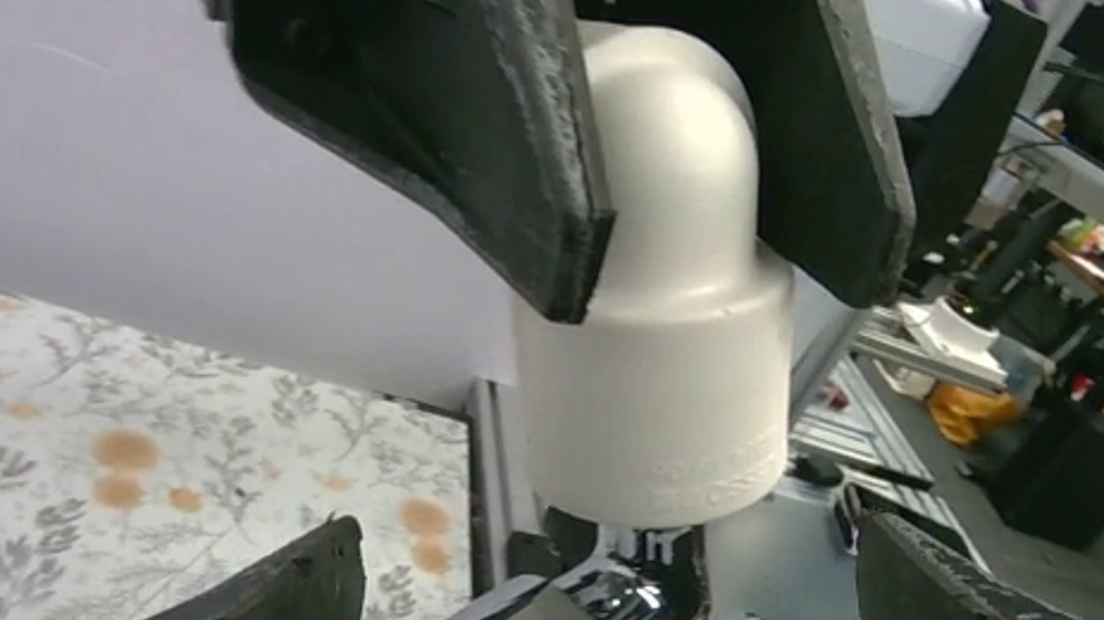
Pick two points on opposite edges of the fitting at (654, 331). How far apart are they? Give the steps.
True span: about 5.7 cm
Opposite edges: (645, 526), (668, 30)
Span in the image = sqrt((668 - 645)^2 + (526 - 30)^2) = 497 px
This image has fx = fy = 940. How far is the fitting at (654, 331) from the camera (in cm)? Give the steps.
Depth = focal length * true span / span in the image = 940 * 5.7 / 497 = 10.8 cm
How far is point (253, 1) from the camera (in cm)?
13.0
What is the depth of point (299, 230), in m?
0.749
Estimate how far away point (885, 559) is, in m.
0.130
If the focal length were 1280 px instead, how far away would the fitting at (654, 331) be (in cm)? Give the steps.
Depth = focal length * true span / span in the image = 1280 * 5.7 / 497 = 14.7 cm
